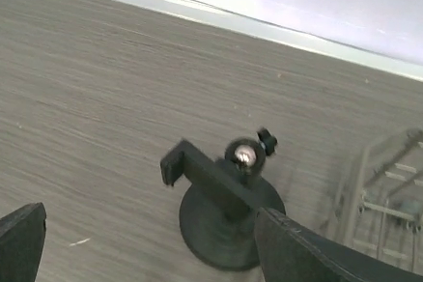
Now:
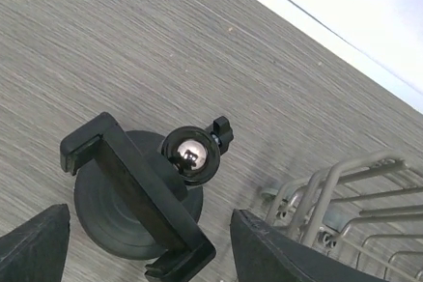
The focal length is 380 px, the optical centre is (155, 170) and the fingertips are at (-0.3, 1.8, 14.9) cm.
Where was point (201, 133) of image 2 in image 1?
[248, 140]
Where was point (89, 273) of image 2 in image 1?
out of view
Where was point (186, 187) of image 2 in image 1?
[248, 178]
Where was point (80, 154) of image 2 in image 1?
[173, 166]
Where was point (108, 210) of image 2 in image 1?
[209, 232]
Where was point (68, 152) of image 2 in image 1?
[164, 167]
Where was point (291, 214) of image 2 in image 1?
[366, 209]
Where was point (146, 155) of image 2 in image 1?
[216, 161]
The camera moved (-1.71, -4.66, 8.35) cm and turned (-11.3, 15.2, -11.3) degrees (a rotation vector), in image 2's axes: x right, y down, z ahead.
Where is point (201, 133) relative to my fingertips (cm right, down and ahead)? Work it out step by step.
Same point in image 1: (248, 140)
Lens distortion: small
Corrected for the turn = (248, 140) rotated by (11.3, -15.2, 11.3) degrees = (158, 74)
Shift in y = 74 − 133 = -59 px
Pixels from centre = 74 − 170 = -96 px
Depth = (focal length × move down − pixels from centre × move ahead) ÷ shift = (380 × (-4.66) − (-96) × 8.35) ÷ (-59) = (-1770.8 − (-801.6)) ÷ (-59) = -969.2 ÷ (-59) = 16.4 cm
Right of the camera = (x − centre x) × depth ÷ focal length = (201 − 155) × 16.4 ÷ 380 = 2.0 cm
Down from the camera = (y − centre y) × depth ÷ focal length = (133 − 170) × 16.4 ÷ 380 = -1.6 cm
Offset = (right, down, depth) − fingertips = (2.0, -1.6, 16.4) − (-0.3, 1.8, 14.9) = (2.3, -3.4, 1.5) cm
Between the fingers? no
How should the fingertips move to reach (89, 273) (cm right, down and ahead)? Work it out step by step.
Same point in image 1: out of view, so can't triangulate
Estimated depth ≈ 31.8 cm
Right of the camera = (x − centre x) × depth ÷ focal length = (89 − 155) × 31.8 ÷ 380 = -5.5 cm
Down from the camera = (y − centre y) × depth ÷ focal length = (273 − 170) × 31.8 ÷ 380 = 8.6 cm
Offset = (right, down, depth) − fingertips = (-5.5, 8.6, 31.8) − (-0.3, 1.8, 14.9) = (-5.2, 6.8, 16.9) cm
Between the fingers? no
